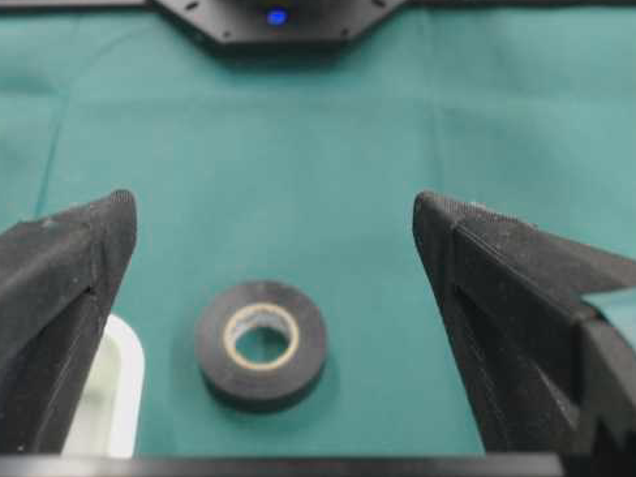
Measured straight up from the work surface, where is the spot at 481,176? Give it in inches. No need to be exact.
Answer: 0 inches
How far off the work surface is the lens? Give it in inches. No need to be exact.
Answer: 15 inches
